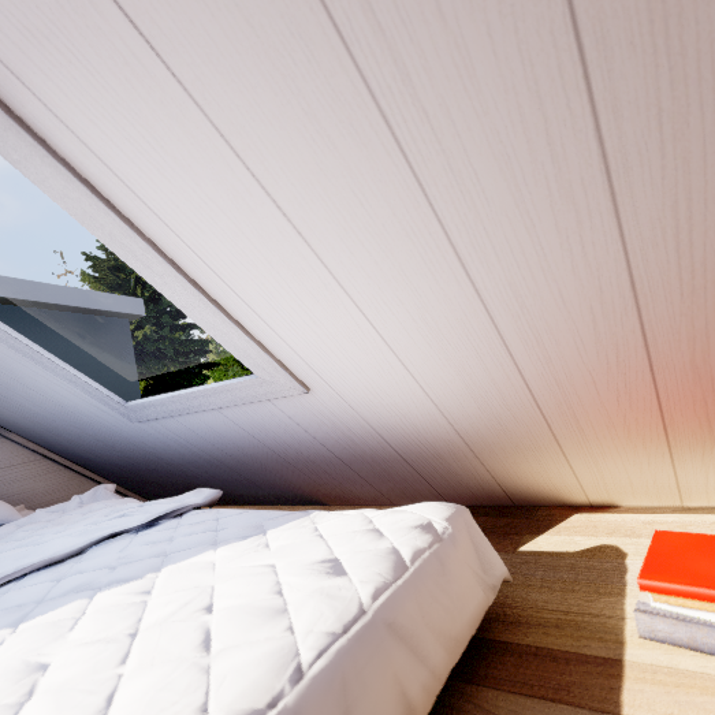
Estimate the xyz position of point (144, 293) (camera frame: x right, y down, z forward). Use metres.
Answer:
(-17.26, -5.31, 36.88)

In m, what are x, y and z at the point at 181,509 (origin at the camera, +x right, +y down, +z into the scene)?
(-0.47, 0.41, 1.23)

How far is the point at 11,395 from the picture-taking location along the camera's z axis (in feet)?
5.76

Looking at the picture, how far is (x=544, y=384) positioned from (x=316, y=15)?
0.76m

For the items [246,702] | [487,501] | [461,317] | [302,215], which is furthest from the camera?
[487,501]

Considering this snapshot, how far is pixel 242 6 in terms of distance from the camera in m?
0.51

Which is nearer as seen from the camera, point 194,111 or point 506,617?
point 194,111

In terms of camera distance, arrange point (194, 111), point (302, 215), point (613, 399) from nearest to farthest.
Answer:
1. point (194, 111)
2. point (302, 215)
3. point (613, 399)

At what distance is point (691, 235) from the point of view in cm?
58

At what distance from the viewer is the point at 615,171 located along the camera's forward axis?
21.4 inches

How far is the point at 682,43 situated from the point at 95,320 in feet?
9.09

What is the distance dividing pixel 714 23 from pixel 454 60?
0.26 meters

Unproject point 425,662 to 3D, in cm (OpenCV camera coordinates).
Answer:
(10, 44, 63)

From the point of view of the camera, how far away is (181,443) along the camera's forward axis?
1.73m

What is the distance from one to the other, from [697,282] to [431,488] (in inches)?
42.1

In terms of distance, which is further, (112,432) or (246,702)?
(112,432)

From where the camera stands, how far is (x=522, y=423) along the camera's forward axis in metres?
1.05

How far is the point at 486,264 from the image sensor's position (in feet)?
2.34

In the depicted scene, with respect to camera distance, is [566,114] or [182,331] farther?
[182,331]

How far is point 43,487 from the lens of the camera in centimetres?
222

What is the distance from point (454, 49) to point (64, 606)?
39.6 inches

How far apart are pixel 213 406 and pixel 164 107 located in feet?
2.95

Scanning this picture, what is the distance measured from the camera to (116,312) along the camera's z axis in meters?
2.53
